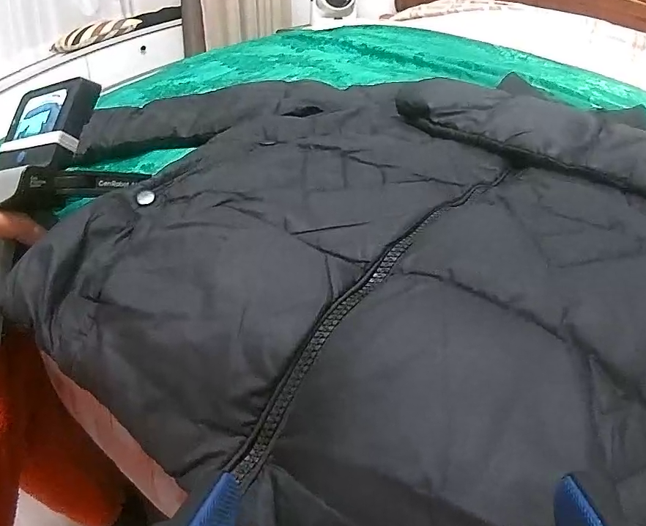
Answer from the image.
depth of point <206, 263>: 23 centimetres
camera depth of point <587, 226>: 25 centimetres
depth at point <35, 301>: 25 centimetres
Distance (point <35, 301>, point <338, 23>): 222 centimetres
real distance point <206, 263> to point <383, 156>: 18 centimetres
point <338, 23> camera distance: 207 centimetres
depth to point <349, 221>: 26 centimetres
